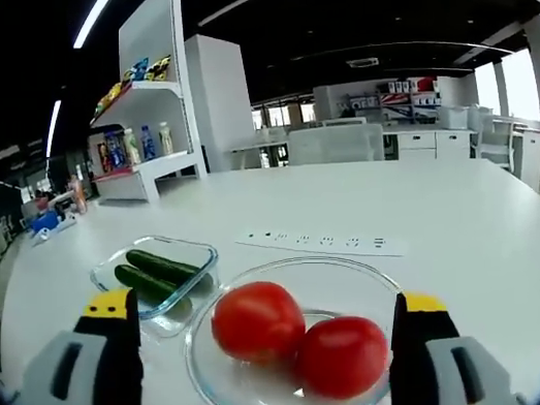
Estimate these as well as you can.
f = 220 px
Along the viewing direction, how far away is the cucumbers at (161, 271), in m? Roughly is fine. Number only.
0.27

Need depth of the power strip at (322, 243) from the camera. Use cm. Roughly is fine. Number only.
35

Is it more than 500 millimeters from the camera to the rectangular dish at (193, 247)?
No.

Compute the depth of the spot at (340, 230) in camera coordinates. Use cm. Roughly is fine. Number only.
37

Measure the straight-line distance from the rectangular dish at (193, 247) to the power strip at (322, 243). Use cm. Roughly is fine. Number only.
20

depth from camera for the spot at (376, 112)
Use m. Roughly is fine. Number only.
5.75

